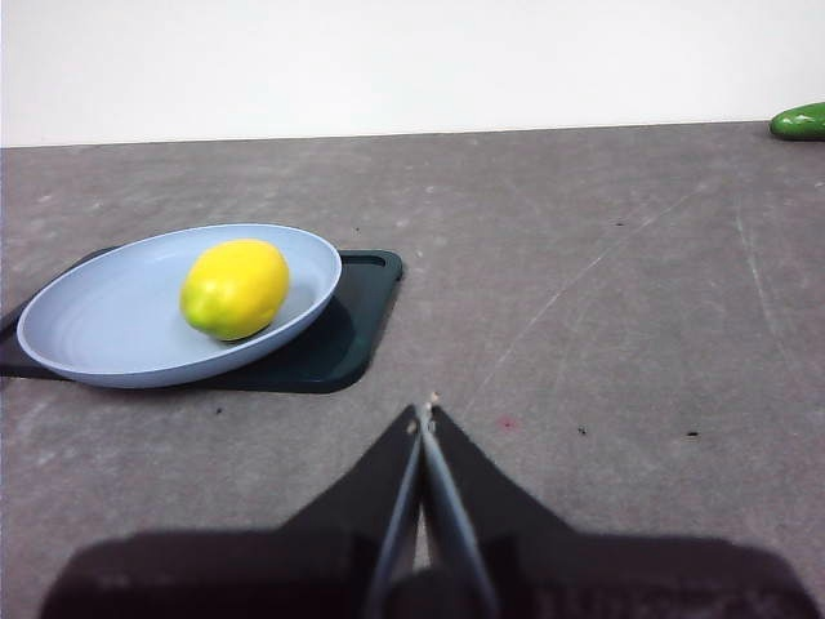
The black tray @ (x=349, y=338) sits 37 cm from the camera.
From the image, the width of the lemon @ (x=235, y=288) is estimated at 6 cm.
